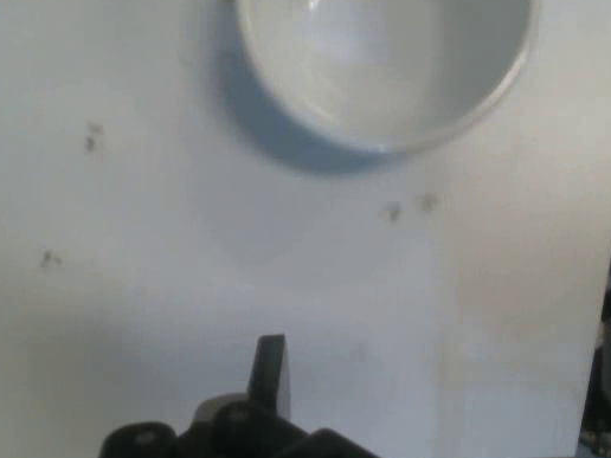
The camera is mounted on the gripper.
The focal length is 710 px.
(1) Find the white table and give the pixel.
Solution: 111,243
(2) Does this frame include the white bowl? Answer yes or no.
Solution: yes
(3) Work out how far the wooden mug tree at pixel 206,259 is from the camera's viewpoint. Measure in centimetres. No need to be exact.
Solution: I can't spot any wooden mug tree.
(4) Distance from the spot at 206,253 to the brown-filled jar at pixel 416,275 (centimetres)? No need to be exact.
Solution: I can't see the brown-filled jar here.
